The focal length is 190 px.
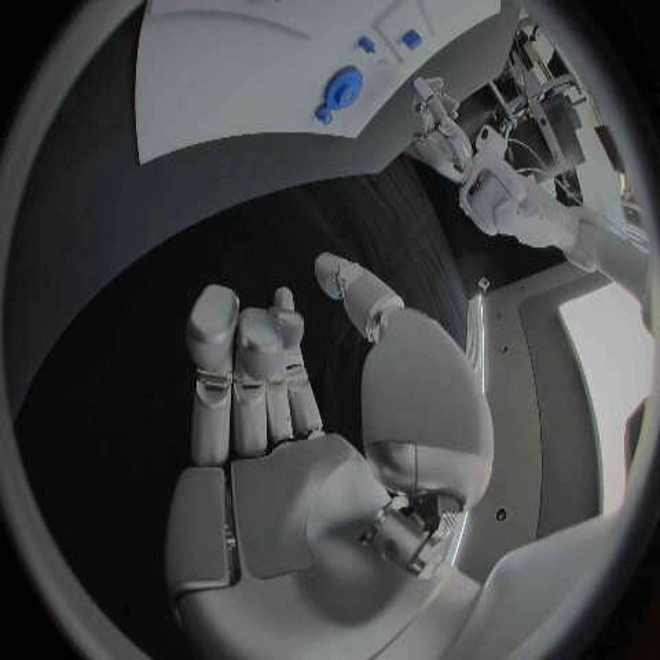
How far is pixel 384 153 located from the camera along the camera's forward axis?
1.711 ft

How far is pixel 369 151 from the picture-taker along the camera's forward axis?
449 millimetres

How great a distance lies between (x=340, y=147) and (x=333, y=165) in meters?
0.068

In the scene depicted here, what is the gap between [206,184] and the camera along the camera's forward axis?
0.620 feet

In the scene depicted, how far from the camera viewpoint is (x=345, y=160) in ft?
1.367

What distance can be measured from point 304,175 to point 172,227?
28.9 cm

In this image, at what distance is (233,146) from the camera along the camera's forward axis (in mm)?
168

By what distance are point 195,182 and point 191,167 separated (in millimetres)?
25

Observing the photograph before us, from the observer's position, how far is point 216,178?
7.59 inches

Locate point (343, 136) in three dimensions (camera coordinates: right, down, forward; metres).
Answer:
(0.038, -0.317, 0.303)

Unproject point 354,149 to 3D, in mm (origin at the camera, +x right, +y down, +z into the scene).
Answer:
(75, -364, 381)

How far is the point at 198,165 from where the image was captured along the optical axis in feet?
0.502

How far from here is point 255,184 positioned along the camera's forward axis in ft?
0.893

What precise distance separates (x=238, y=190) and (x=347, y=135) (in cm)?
23.5

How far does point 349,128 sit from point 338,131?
0.030 m

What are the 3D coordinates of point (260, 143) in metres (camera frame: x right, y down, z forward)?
(-0.088, -0.203, 0.196)

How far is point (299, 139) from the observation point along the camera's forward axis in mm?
239
